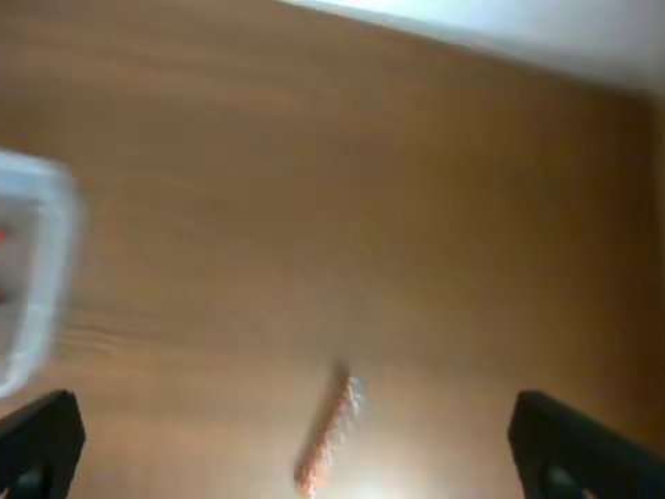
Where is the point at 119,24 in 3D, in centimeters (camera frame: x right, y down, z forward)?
(-23.2, -24.7, 46.8)

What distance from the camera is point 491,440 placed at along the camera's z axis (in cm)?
51.3

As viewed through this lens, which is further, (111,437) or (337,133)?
(337,133)

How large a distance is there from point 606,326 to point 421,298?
0.241 metres

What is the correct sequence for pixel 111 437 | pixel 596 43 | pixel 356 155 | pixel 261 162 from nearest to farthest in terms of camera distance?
1. pixel 111 437
2. pixel 261 162
3. pixel 356 155
4. pixel 596 43

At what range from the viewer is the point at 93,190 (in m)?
0.436

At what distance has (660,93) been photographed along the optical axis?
0.637 metres

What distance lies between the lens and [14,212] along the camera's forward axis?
0.412 metres

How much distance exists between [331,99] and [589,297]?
1.285ft

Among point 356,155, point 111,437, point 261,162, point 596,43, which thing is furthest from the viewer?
point 596,43

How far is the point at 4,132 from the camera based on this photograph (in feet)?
1.381

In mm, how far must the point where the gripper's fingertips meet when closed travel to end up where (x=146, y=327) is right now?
383

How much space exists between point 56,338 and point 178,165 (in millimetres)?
210

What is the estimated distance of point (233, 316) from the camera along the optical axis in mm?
457

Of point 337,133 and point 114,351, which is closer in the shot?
point 114,351

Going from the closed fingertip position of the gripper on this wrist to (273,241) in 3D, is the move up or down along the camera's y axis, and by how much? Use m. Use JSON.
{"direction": "up", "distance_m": 0.043}

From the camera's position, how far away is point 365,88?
534 millimetres

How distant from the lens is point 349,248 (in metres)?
0.501

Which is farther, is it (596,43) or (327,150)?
(596,43)

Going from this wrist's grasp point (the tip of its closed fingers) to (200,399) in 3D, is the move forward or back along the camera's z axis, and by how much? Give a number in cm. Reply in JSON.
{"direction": "forward", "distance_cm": 34.2}

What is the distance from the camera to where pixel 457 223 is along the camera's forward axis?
0.541 metres

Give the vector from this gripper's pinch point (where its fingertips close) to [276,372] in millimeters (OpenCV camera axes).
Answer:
(-49, 92, 366)

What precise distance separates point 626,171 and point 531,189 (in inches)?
5.80

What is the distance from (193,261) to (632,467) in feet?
1.409

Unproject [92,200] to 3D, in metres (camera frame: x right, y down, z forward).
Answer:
(-0.244, -0.050, 0.435)

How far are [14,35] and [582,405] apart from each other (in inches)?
29.58

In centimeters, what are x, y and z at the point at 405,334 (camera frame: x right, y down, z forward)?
(7.8, 9.4, 50.4)
